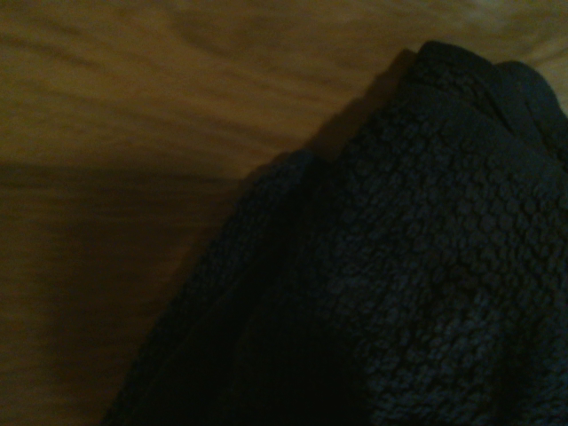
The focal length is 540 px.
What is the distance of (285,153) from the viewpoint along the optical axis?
0.543ft

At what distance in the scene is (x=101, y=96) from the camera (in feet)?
0.55

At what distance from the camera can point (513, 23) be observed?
165 mm

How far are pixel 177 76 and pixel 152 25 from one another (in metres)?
0.02

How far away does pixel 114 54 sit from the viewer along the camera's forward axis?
0.17m

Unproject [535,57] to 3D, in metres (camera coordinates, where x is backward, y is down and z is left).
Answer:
(-0.165, -0.048, -0.077)

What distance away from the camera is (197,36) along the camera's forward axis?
167mm

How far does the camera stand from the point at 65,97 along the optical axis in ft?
0.55

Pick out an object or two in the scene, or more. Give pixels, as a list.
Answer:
- nubbly cloth [409, 294]

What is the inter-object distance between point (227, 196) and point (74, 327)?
0.06 meters

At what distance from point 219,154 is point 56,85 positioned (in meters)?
0.06

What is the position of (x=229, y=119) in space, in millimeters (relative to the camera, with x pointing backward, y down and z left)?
(-166, -29, 17)

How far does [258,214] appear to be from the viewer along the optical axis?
0.510 feet

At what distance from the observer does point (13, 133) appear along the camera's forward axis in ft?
0.55

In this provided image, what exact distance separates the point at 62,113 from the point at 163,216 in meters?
0.04
